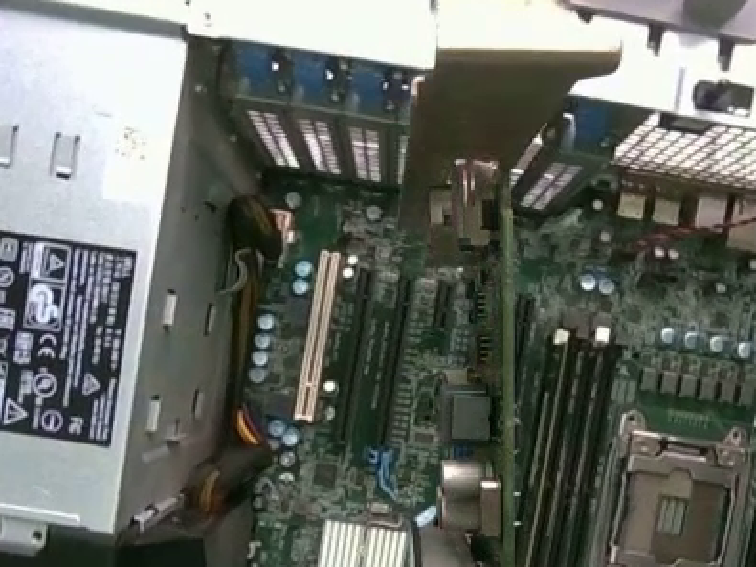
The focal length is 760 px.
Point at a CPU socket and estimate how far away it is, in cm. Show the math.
Location: (674, 493)
Opposite edges: (602, 504), (742, 525)
Size in pixels = sqrt((742 - 602)^2 + (525 - 504)^2) = 142 px
Real size ≈ 7.6 cm
Distance = focal length * real size / size in pixels = 760 * 7.6 / 142 = 40.7 cm
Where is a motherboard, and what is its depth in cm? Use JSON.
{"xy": [691, 384], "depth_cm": 38.9}
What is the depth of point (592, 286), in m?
0.38
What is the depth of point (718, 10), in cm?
39.5
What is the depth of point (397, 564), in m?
0.39
